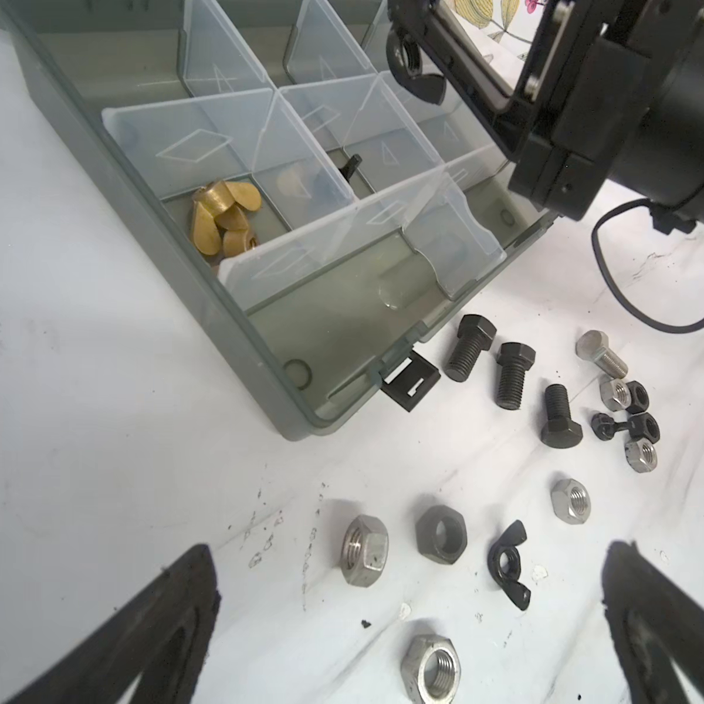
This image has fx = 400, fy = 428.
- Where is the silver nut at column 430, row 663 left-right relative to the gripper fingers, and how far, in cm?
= 1.0 right
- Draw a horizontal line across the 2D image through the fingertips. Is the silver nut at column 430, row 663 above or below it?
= below
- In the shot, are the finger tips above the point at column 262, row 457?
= no
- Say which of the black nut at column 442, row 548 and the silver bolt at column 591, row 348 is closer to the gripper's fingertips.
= black nut
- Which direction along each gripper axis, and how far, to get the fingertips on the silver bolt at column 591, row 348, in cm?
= 15.4 right / 6.6 down / 23.1 forward
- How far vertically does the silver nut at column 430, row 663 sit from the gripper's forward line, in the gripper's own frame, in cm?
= 11.6 down
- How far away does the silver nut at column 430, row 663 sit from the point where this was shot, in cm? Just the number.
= 18.0
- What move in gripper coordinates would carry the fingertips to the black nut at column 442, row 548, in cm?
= 1.7 right / 8.9 down / 7.3 forward
